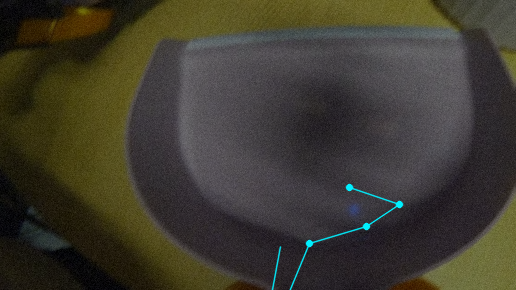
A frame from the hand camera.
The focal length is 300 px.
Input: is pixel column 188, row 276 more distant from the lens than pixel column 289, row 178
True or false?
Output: true
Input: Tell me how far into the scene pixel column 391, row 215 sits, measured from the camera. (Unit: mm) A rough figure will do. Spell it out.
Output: one hundred thirty-seven millimetres
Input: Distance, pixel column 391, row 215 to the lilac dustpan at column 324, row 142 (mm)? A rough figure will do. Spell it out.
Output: fifty-nine millimetres
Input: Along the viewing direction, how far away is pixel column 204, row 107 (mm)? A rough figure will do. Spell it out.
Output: one hundred eighty-one millimetres
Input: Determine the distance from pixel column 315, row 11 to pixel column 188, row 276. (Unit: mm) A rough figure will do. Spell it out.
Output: three hundred millimetres
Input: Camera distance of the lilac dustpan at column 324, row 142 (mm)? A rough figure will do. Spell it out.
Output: one hundred fifty-eight millimetres
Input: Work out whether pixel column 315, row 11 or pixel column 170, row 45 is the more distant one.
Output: pixel column 315, row 11
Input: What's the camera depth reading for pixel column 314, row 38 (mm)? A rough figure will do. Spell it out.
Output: one hundred sixty-one millimetres
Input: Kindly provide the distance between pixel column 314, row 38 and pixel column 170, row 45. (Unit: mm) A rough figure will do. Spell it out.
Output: ninety-four millimetres
